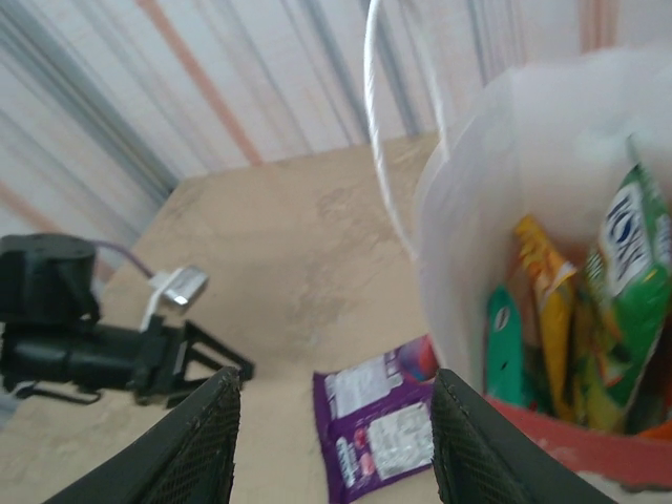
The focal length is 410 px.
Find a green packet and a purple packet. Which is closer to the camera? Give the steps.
Green packet: pixel (624, 291), depth ≈ 19.0 cm
Purple packet: pixel (372, 406), depth ≈ 39.7 cm
Depths: 19.0 < 39.7
Answer: green packet
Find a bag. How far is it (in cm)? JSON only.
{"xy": [538, 149], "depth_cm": 27.9}
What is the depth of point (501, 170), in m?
0.28
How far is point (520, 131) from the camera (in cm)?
26.9
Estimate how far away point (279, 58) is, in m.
0.68
